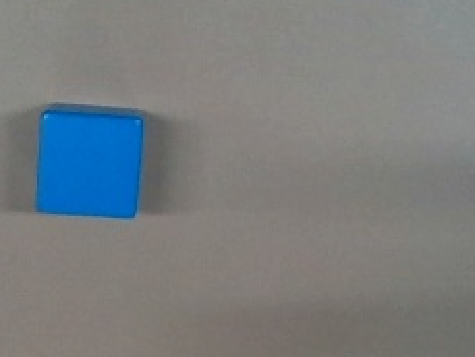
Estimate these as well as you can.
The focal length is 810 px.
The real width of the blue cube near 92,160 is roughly 2.0 in.
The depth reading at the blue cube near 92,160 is 15.3 in.
